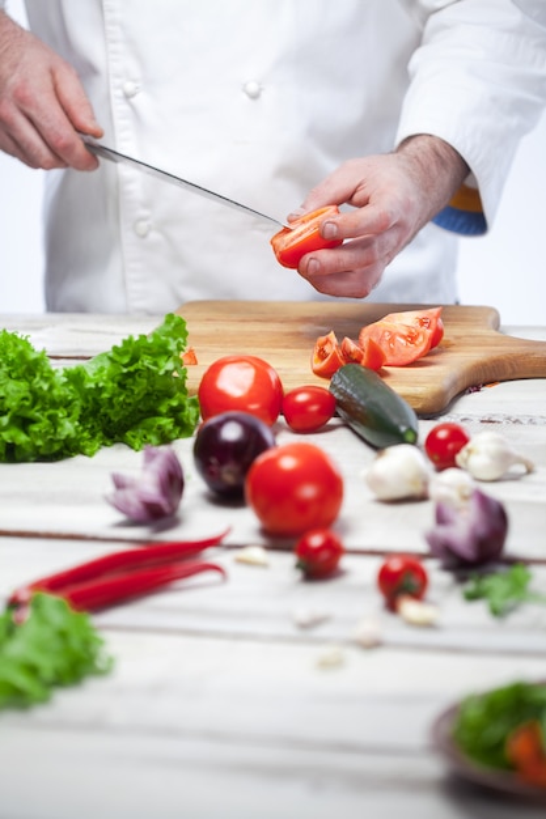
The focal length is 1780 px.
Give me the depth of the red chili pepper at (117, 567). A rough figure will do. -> roughly 1.1 m
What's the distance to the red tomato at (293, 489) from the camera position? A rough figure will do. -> roughly 1.2 m
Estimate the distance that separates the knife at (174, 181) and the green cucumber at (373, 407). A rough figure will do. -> roughly 0.4 m
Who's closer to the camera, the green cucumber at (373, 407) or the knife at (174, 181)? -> the green cucumber
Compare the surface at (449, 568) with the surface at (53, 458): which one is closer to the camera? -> the surface at (449, 568)
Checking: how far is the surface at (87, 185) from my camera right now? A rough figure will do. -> roughly 1.8 m
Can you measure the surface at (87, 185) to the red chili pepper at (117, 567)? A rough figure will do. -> roughly 0.8 m
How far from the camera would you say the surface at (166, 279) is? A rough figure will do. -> roughly 1.8 m
